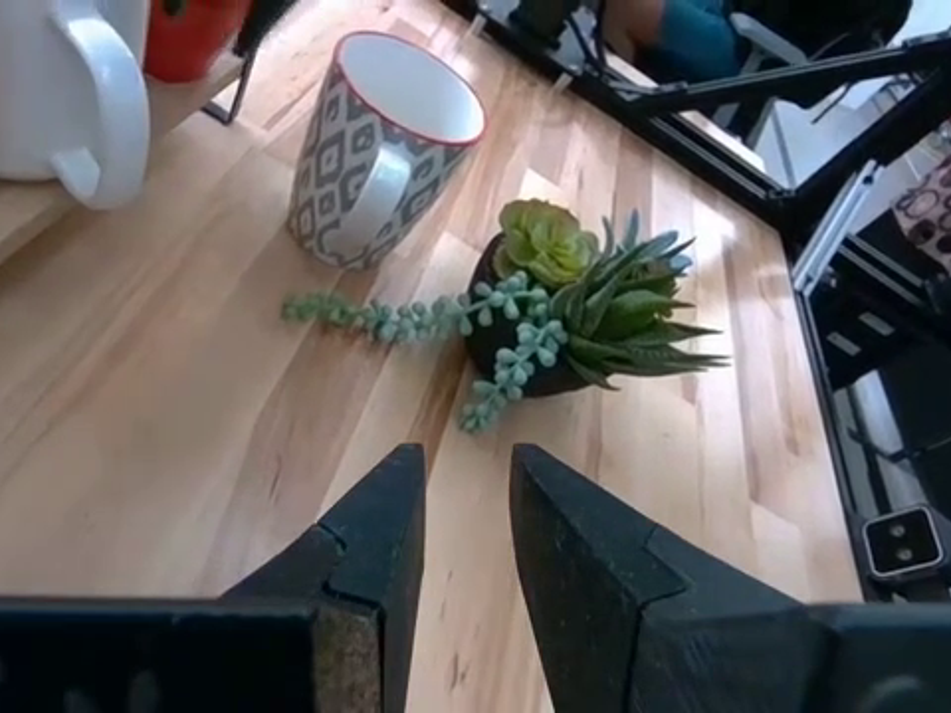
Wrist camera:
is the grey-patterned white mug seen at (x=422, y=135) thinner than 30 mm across no
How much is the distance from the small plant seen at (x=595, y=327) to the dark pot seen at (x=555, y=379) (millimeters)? 40
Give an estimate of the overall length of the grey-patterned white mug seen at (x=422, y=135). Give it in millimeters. 122
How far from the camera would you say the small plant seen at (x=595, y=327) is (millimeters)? 310
